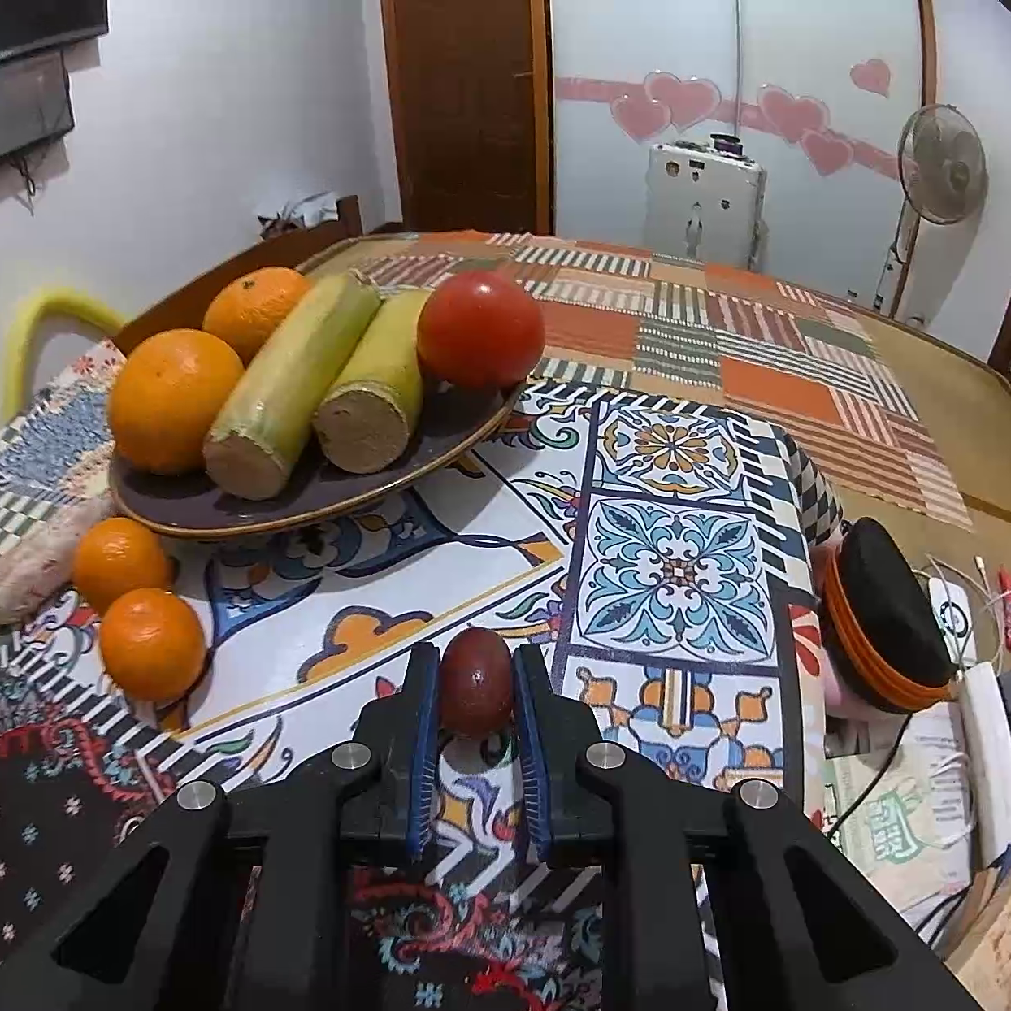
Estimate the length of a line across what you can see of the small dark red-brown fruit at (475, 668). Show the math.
Actual span ≈ 2.6 cm
Edges: (475, 627), (475, 736)
Span in the image = 736 − 627 = 109 px
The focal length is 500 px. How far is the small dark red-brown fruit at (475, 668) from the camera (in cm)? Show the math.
Distance from the camera = focal length × actual span / span in the image = 500 × 2.6 / 109 = 11.9 cm
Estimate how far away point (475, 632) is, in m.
0.122
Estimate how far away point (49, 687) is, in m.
0.129
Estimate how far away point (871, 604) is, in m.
0.240
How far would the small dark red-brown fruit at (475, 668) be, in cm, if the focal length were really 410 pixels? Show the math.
Distance from the camera = focal length × actual span / span in the image = 410 × 2.6 / 109 = 9.8 cm
